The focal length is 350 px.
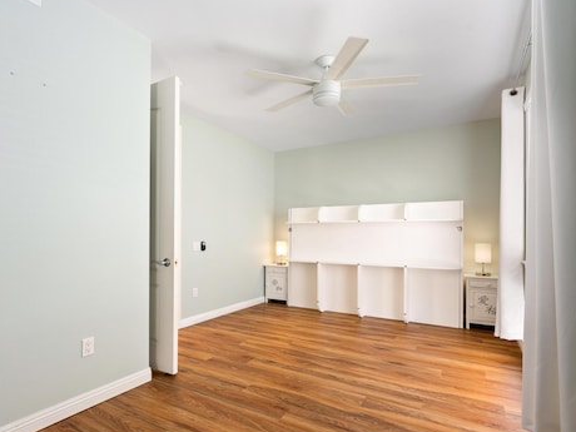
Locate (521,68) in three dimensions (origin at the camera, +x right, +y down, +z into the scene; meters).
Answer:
(2.04, -1.29, 3.34)

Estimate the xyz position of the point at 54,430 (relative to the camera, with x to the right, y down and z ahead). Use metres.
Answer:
(-1.31, 1.20, 1.76)

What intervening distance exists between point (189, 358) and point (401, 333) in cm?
240

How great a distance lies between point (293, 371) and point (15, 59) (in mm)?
2752

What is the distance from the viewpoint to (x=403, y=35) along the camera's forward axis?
2744 mm

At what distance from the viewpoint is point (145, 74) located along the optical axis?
8.53 feet

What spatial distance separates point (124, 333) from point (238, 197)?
10.3 feet

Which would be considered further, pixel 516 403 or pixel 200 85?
pixel 200 85

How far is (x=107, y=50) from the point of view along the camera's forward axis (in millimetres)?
2321

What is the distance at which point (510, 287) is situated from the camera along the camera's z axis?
3.36m

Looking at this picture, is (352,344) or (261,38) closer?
(261,38)

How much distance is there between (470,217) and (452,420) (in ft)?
10.9

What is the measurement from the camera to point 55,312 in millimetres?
1891

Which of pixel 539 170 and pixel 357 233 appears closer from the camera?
pixel 539 170

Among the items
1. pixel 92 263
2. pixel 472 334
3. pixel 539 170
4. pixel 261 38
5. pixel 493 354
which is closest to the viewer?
pixel 539 170

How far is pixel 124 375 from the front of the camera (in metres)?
2.28

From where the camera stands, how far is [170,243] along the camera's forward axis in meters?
2.61

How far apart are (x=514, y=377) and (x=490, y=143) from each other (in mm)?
3121

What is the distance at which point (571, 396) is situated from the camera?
1.47 metres

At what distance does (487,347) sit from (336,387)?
6.47 feet

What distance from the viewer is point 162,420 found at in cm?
191

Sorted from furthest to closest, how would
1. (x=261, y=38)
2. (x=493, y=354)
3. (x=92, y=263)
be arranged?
(x=493, y=354) > (x=261, y=38) > (x=92, y=263)

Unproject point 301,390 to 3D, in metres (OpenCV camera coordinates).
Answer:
(0.08, 1.23, 2.39)
